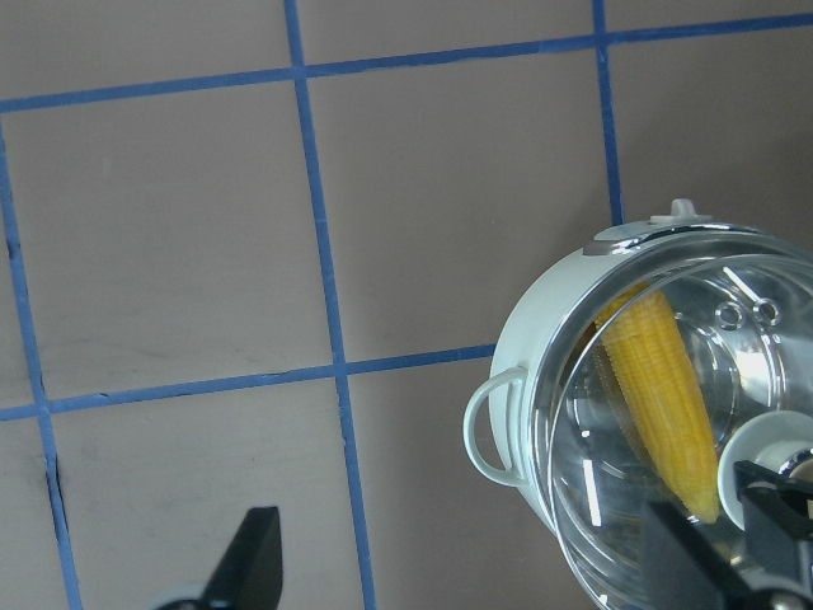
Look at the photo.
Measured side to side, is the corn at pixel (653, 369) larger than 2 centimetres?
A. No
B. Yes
B. Yes
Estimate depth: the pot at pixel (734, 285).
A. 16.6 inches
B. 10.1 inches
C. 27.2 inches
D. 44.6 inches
A. 16.6 inches
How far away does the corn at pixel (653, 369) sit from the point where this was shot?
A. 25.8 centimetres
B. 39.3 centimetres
B. 39.3 centimetres
